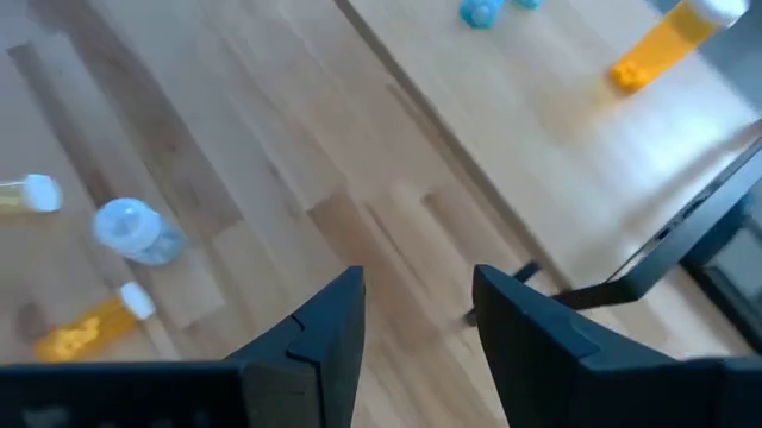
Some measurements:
Based on this wrist cam shot, is the white cap seen at (41, 192) left of where the TCP is now? Yes or no?
Answer: yes
quick check: the orange bottle seen at (77, 339) left or right of the tool tip
Answer: left
please estimate depth for the orange bottle seen at (77, 339)
Report lengths in cm. A rough figure will do. Don't use digits.
Answer: twenty-six centimetres
